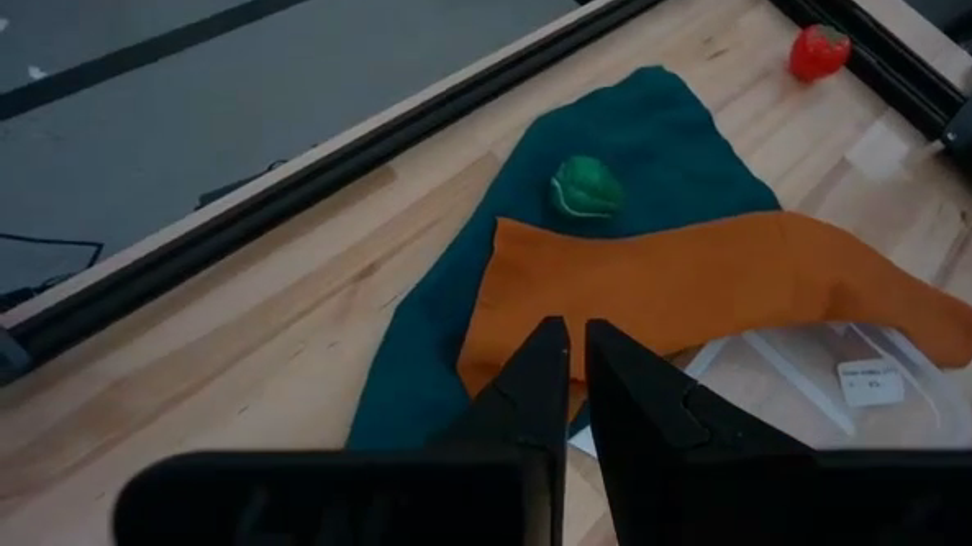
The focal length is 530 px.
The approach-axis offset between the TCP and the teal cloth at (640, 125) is 39.9 centimeters.
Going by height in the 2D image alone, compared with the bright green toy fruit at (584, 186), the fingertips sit lower.
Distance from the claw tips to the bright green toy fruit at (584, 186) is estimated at 30.2 centimeters.
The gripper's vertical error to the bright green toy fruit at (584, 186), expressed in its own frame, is 3.2 centimeters down.
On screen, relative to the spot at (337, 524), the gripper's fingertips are higher.
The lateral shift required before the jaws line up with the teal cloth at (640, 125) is 9.0 centimeters to the right.
